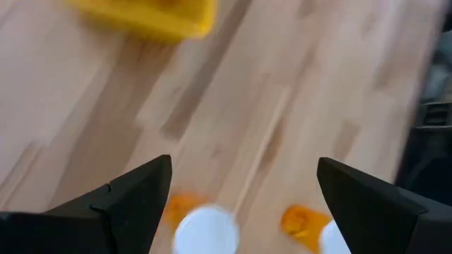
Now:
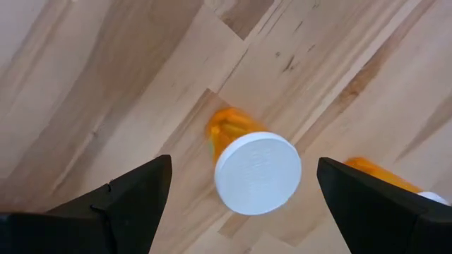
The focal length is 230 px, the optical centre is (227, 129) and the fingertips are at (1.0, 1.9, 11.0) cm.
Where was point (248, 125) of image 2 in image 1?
[197, 203]
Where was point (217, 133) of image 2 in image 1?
[175, 216]
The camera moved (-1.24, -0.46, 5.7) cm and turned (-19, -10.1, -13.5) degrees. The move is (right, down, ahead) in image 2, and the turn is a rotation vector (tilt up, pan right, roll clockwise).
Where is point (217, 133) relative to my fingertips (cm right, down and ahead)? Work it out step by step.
Match in image 1: (175, 216)
Lens distortion: small, but the parallax is too slight for a reliable depth
Depth by eye ≈ 15.6 cm
Right of the camera = (x - centre x) · depth / focal length = (217 - 227) · 15.6 / 230 = -0.7 cm
Down from the camera = (y - centre y) · depth / focal length = (133 - 129) · 15.6 / 230 = 0.3 cm
From the fingertips = (right, down, depth) - fingertips = (-0.7, 0.3, 15.6) - (1.0, 1.9, 11.0) = (-1.7, -1.6, 4.6) cm
Would the fingertips close on that exact spot? no
